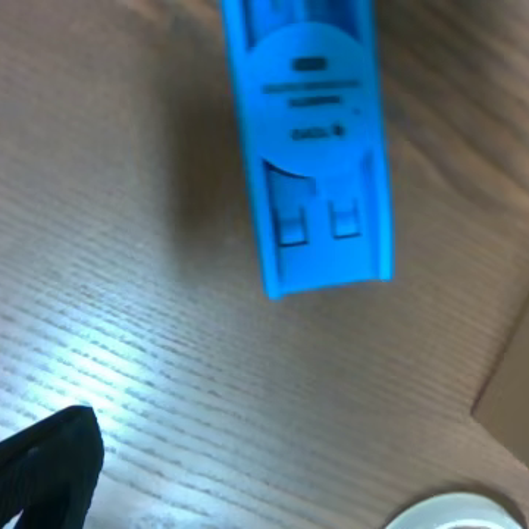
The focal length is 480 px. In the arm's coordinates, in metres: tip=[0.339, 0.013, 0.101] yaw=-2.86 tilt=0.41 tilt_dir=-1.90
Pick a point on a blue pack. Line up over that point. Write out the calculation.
Blue pack: pixel (301, 41)
Going straight down, the gripper lands at: (253, 311)
Gap right in the image ≈ 0.015 m
Gap up in the image ≈ 0.102 m
Image right, in the arm's axes = (cos(yaw), sin(yaw)) = (cos(-2.86), sin(-2.86)) = (-0.961, -0.278)
Image up, in the arm's axes = (-sin(yaw), cos(yaw)) = (0.278, -0.961)
Move = gap right × image right + gap up × image up = 0.015 × (-0.961, -0.278) + 0.102 × (0.278, -0.961) = (0.014, -0.102) m
Goal = tip + move = (0.339, 0.013) + (0.014, -0.102) = (0.353, -0.089) m
Length of the move = √(0.014² + (-0.102)²) = 0.103 m
Already lined up (within 0.02 m)? 0.103 ≥ 0.02, so no
